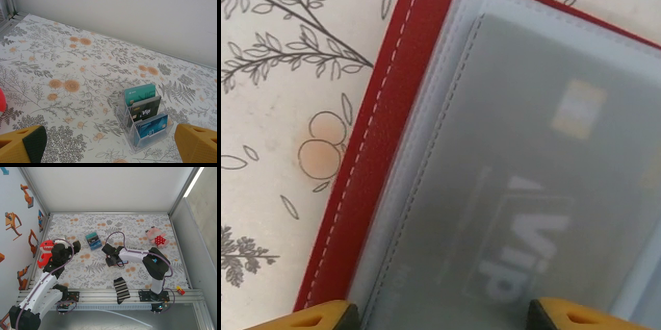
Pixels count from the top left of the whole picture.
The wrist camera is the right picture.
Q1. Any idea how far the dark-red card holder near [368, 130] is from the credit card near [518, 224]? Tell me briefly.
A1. approx 3.9 cm

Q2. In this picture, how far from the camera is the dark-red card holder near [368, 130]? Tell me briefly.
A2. It's 9.0 cm away.

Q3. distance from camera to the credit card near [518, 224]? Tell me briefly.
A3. 8.9 cm from the camera.

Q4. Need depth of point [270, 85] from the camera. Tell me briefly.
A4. Maybe 9.5 cm.

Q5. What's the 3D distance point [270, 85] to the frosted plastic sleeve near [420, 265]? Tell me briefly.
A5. approx 5.4 cm

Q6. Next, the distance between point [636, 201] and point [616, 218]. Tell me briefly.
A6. Roughly 0.6 cm.

